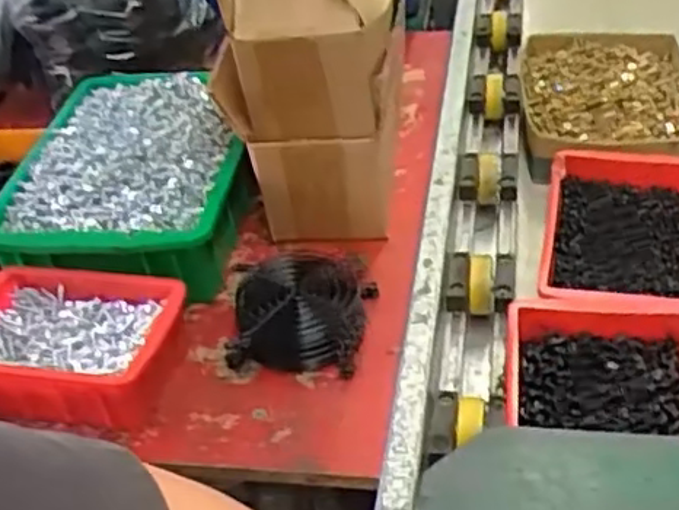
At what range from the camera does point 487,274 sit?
674mm

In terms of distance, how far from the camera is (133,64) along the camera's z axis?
829mm

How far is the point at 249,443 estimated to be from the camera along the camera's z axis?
1.831ft

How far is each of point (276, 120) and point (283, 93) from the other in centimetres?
2.2

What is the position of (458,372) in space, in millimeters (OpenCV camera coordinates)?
(87, 86, 636)

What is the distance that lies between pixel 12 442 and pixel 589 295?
1.442 feet

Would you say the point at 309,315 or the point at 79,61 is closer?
the point at 309,315

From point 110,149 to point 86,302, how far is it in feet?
0.458

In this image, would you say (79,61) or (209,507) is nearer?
(209,507)

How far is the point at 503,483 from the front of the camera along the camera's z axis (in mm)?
492

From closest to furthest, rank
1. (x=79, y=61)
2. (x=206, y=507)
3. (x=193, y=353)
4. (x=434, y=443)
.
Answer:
(x=206, y=507) < (x=434, y=443) < (x=193, y=353) < (x=79, y=61)

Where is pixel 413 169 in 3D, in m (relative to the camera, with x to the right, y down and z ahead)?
(0.066, -0.076, 0.778)

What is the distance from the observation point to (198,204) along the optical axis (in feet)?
2.126

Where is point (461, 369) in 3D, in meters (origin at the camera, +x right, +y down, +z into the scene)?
(0.090, 0.084, 0.641)

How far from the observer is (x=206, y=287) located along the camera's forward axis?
0.656 meters

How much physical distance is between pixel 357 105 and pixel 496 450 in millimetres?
263

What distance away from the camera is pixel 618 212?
74.0 centimetres

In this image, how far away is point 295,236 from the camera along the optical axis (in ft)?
2.321

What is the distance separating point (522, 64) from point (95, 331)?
0.535m

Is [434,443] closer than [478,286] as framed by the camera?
Yes

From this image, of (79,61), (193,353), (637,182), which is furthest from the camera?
(79,61)

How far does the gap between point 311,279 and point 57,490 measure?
356 mm

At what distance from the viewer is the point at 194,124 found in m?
0.713
